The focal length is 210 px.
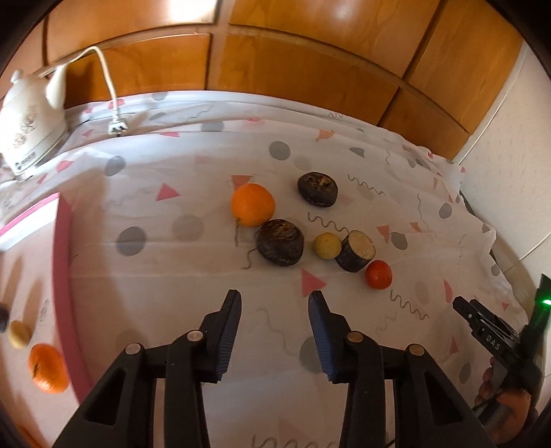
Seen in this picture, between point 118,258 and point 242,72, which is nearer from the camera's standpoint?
point 118,258

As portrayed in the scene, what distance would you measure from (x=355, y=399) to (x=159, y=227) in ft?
0.614

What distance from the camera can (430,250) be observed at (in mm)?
253

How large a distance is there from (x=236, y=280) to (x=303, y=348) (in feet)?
0.248

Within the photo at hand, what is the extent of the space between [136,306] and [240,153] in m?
0.209

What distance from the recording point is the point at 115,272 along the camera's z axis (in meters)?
0.138

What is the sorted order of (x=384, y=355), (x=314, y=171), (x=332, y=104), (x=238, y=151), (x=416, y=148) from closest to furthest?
(x=384, y=355)
(x=238, y=151)
(x=314, y=171)
(x=332, y=104)
(x=416, y=148)

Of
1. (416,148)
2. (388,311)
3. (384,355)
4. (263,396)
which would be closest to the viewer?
(384,355)

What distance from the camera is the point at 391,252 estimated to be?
22.9 centimetres

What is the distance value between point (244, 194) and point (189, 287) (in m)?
0.088

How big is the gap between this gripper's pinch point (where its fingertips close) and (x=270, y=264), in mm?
54

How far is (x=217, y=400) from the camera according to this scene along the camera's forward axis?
11.1cm

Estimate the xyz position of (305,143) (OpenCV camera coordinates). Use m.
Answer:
(0.046, -0.139, 0.280)

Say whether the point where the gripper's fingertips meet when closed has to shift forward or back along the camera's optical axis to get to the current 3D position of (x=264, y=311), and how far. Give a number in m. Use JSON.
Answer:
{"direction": "forward", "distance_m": 0.028}

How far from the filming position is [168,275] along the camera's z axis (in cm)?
15.2

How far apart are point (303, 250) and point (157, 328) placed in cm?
13.6

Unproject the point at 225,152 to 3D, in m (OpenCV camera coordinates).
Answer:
(-0.060, -0.109, 0.244)

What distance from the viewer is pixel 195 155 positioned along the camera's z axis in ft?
0.752

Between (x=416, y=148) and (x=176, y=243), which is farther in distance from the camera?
(x=416, y=148)

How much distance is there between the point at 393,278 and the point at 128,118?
1.504ft

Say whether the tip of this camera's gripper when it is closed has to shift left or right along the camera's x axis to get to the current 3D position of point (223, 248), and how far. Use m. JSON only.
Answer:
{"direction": "left", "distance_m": 0.043}

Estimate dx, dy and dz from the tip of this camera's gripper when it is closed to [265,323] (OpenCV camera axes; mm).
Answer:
(-6, 29, 22)

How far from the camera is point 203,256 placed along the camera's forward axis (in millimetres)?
169

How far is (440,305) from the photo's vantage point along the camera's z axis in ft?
0.672

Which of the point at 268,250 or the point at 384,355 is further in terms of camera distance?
the point at 268,250

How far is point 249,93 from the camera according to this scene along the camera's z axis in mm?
310

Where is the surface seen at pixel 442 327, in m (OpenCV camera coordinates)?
(0.211, 0.109, 0.186)
